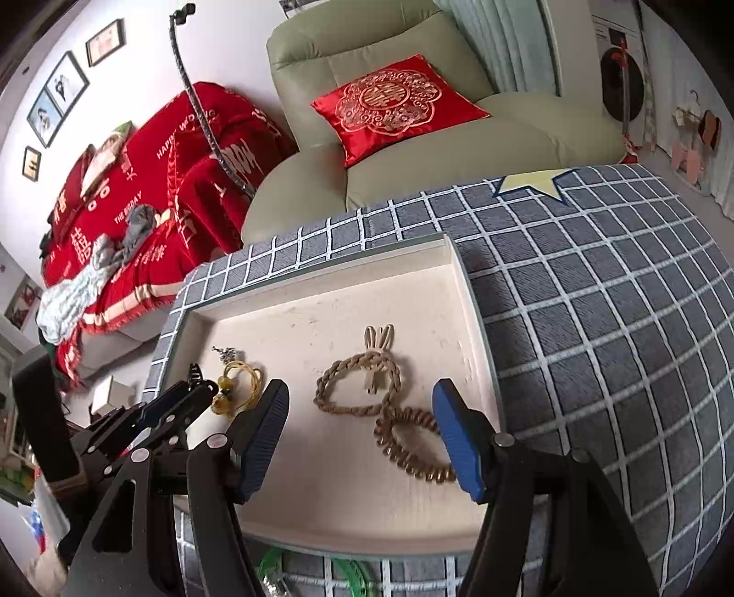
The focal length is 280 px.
Tell me if the spot at x=129, y=303 is nearer to the camera than 40 centimetres. (yes/no)
no
In this picture, how far from the camera is the spot at x=565, y=182? Round it. Write numbers in words.
twenty-three centimetres
Give me the range from the camera to the spot at x=534, y=261. Round it. Write numbers in words.
twenty centimetres
